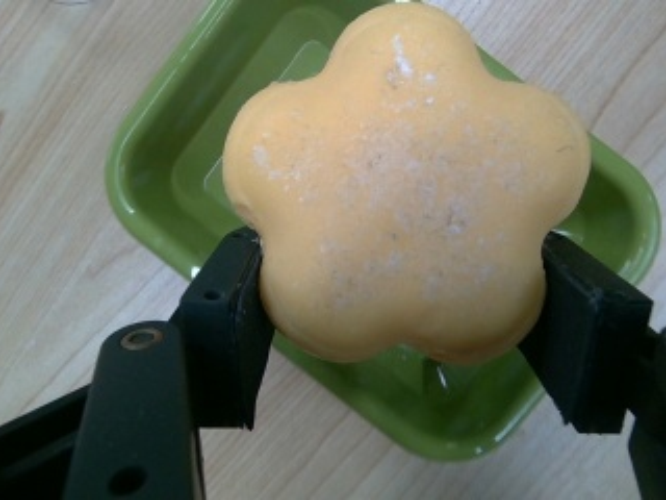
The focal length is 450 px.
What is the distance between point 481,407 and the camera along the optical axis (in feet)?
0.40

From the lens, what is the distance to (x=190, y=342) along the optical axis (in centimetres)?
7.2

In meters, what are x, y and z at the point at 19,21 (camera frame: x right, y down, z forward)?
(-0.107, -0.078, 0.157)

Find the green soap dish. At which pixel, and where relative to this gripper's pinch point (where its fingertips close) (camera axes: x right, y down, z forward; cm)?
[161, 157], offset (-6.2, -2.8, 1.8)

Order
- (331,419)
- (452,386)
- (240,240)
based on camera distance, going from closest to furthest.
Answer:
1. (240,240)
2. (452,386)
3. (331,419)

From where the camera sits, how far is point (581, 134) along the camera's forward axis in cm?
7.0

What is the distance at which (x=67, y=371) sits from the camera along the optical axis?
0.16 metres

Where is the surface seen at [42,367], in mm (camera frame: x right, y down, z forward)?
(-104, 42, 164)

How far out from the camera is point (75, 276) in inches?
6.33

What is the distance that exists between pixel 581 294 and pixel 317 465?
0.12 metres

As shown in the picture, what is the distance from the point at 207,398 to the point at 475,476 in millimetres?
116

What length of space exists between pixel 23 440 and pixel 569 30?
0.569 feet

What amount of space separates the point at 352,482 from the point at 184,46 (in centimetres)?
14.5

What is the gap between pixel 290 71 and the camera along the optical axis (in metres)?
0.14

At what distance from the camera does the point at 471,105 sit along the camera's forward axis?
0.221 feet

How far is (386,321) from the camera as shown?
7.1 centimetres

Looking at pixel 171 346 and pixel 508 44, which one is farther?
pixel 508 44

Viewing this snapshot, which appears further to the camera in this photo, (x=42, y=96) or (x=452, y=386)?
(x=42, y=96)

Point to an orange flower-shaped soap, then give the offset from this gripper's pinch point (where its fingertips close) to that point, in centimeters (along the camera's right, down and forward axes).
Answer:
(404, 182), offset (-0.2, -1.2, -4.3)
